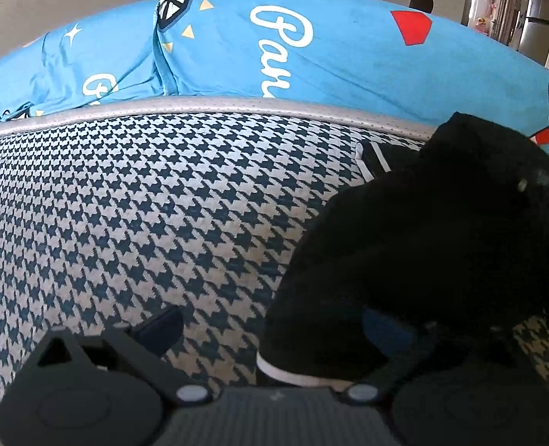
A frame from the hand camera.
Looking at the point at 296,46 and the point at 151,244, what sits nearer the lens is the point at 151,244.
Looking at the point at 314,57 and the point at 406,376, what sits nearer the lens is the point at 406,376.
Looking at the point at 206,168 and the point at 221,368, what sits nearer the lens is the point at 221,368.
